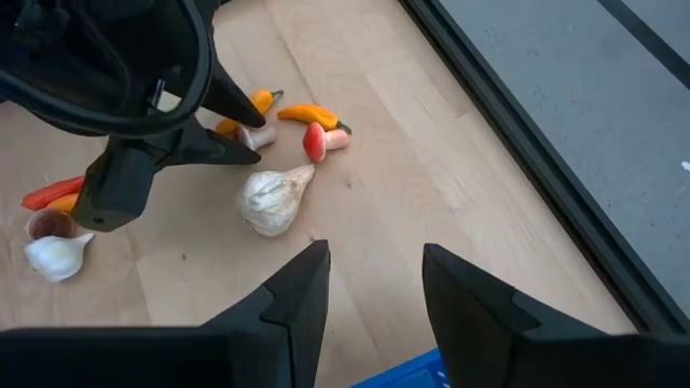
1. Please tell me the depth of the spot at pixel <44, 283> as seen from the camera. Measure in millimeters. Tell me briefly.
Looking through the camera, the spot at pixel <44, 283> is about 271 mm away.
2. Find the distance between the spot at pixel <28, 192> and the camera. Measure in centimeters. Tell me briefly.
The spot at pixel <28, 192> appears at a camera distance of 29.9 cm.
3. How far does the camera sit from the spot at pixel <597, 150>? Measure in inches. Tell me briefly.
The camera sees the spot at pixel <597, 150> at a depth of 45.1 in.
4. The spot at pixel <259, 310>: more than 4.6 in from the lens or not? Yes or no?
no
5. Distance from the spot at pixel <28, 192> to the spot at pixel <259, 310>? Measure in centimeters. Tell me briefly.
distance from the spot at pixel <259, 310> to the spot at pixel <28, 192> is roughly 35.3 cm
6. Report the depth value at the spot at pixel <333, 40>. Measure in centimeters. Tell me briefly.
Seen from the camera, the spot at pixel <333, 40> lies at a depth of 32.1 cm.
